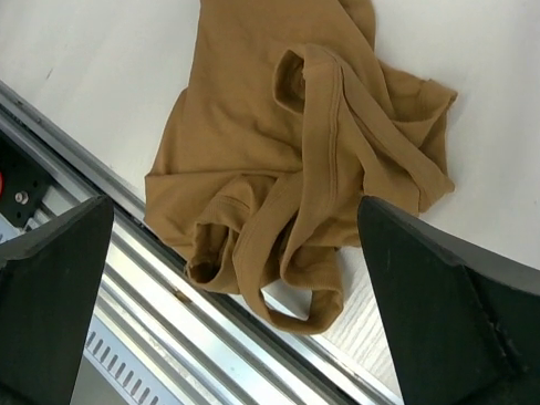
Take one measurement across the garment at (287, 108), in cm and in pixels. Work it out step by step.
Actual size ≈ 21.6 cm
Edges: (189, 84), (444, 147)
Apparent size = √((444 − 189)² + (147 − 84)²) = 263 px
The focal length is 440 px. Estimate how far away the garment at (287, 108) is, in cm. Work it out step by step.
Distance from the camera = focal length × actual size ÷ apparent size = 440 × 21.6 ÷ 263 = 36.1 cm
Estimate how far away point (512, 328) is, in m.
0.067
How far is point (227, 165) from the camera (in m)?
0.367
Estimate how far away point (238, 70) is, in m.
0.376
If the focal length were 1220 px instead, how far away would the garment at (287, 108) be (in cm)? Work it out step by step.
Distance from the camera = focal length × actual size ÷ apparent size = 1220 × 21.6 ÷ 263 = 100.2 cm
